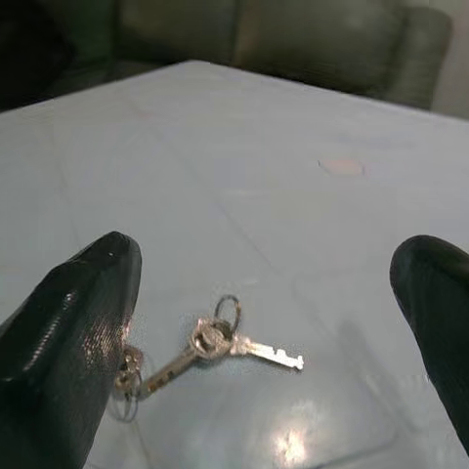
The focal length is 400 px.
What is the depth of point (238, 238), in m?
0.278
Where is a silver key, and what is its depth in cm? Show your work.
Position in the image: (244, 346)
Edge pixels: (231, 344), (303, 359)
Size in pixels = sqrt((303 - 231)**2 + (359 - 344)**2) = 74 px
Physical size ~ 3.5 cm
Distance = focal length * physical size / size in pixels = 400 * 3.5 / 74 = 18.9 cm
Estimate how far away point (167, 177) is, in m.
0.348
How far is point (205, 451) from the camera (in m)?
0.150
